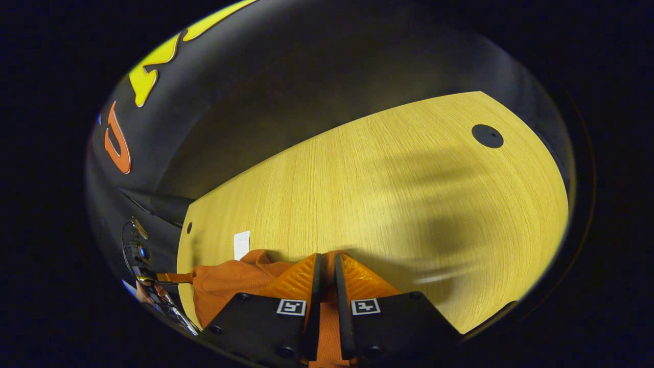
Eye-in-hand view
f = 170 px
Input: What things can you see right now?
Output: I can see a wooden tabletop, an orange cloth, a small white paper-like piece, dark round discs on the table, a dark backdrop with yellow and orange shapes, and my gripper fingers with square markers.
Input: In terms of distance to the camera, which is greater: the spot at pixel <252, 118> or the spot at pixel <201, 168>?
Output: the spot at pixel <201, 168>
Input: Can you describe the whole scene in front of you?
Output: I'm looking through a wide, rounded view at a light wood-grain tabletop with a dark round disc near its far right corner. An orange cloth lies on the table near my black and orange gripper fingers, next to a small white piece that looks like paper. Behind the table is a dark backdrop with yellow and orange shapes on it at the left.
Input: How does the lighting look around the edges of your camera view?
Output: The edges are very dark, with a black border around the rounded fisheye view.
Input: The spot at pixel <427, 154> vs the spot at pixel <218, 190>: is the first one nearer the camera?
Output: yes
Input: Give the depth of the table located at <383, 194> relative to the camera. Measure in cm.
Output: approximately 20.0cm
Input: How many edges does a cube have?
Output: A cube has twelve edges.
